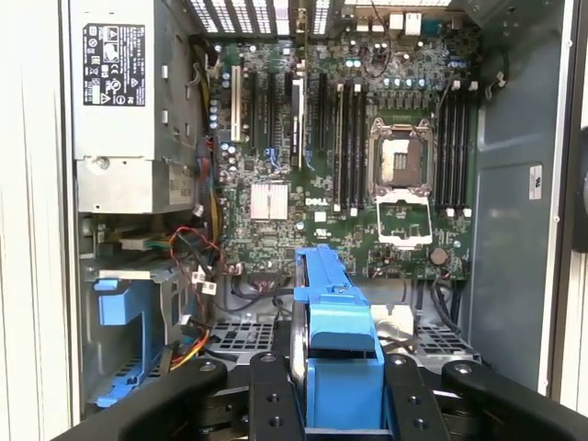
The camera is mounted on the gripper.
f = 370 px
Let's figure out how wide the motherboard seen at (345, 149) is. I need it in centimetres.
31.0 cm.
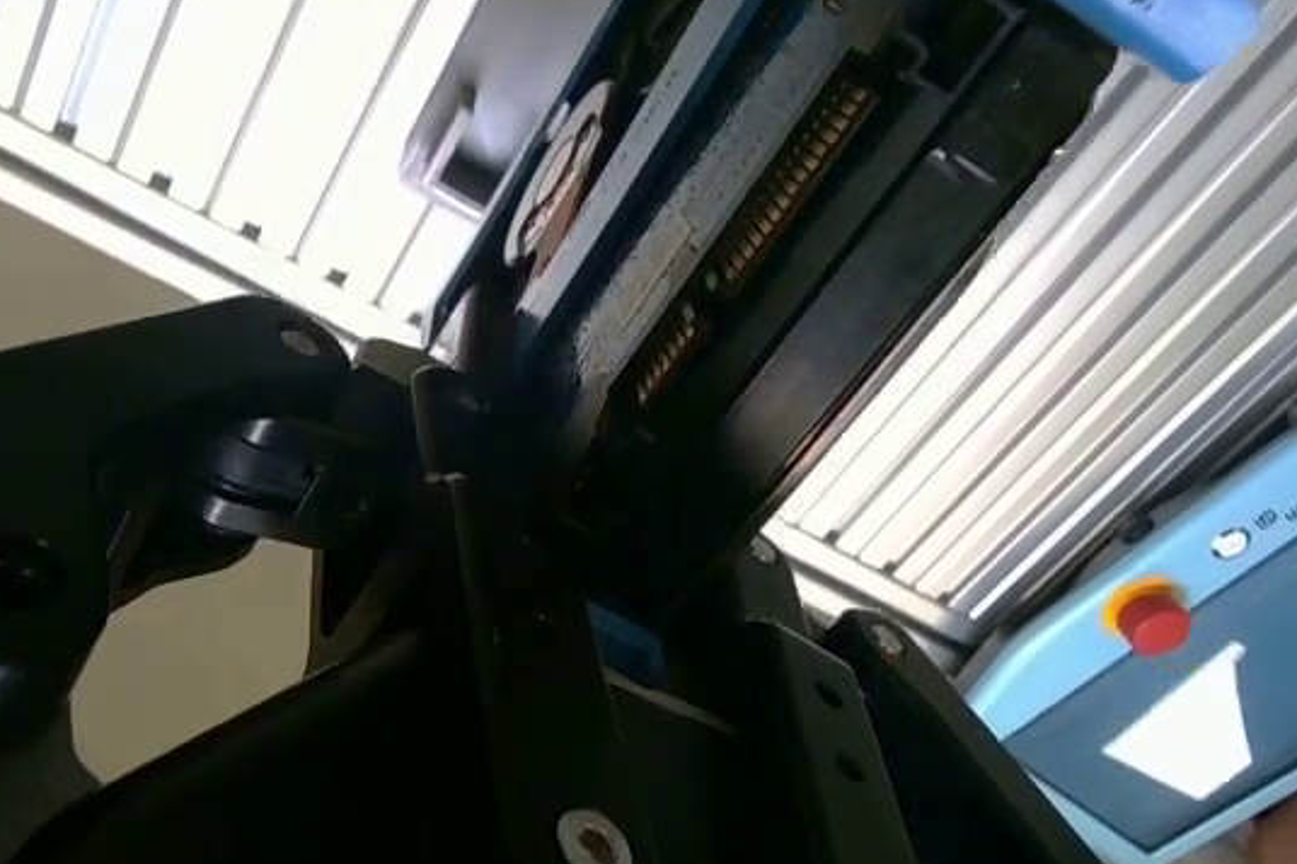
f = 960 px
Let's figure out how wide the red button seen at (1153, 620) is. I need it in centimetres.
3.1 cm.
